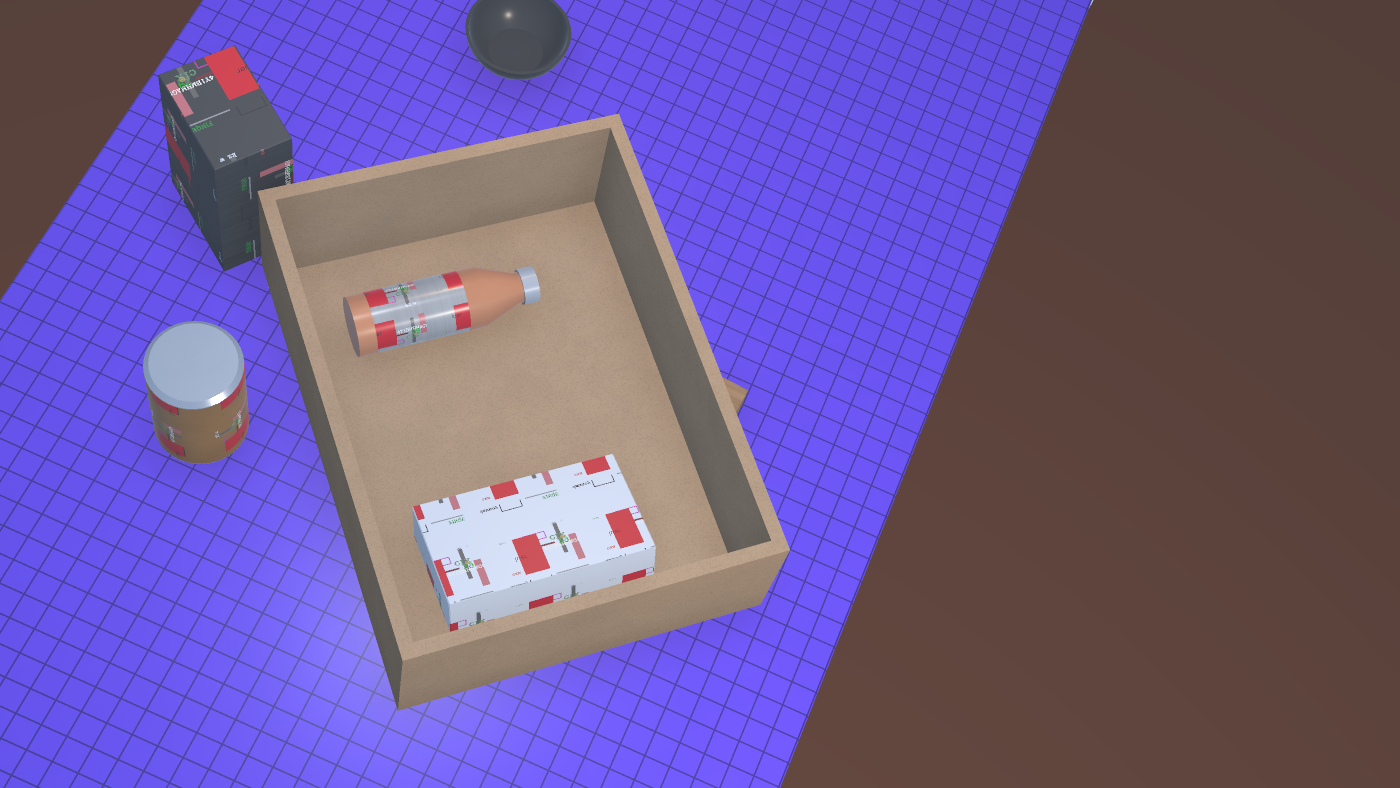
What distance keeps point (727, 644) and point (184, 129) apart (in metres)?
0.584

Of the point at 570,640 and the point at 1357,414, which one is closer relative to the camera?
the point at 570,640

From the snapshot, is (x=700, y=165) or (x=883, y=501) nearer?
(x=883, y=501)

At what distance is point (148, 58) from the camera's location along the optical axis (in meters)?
2.857

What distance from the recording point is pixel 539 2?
71.99 inches

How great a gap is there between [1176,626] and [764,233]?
1.190m

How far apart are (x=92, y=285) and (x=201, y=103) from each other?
0.199m

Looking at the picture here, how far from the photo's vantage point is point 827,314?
1768 millimetres

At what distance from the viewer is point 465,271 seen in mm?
1675

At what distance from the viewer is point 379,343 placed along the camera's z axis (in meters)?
1.647

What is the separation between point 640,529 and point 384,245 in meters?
0.344

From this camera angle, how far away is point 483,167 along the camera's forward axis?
165.9 centimetres

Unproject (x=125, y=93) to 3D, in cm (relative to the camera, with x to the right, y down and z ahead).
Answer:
(-79.5, -41.6, 282.7)

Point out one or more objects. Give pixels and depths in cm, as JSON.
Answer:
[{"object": "bottle", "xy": [435, 307], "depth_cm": 165.3}, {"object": "box", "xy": [532, 541], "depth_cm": 157.2}]

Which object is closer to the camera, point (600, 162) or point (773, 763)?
point (773, 763)

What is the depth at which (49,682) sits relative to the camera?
1.523 meters

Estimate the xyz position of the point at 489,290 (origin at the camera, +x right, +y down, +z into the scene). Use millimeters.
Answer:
(-172, -84, 1668)

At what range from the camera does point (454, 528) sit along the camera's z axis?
62.03 inches
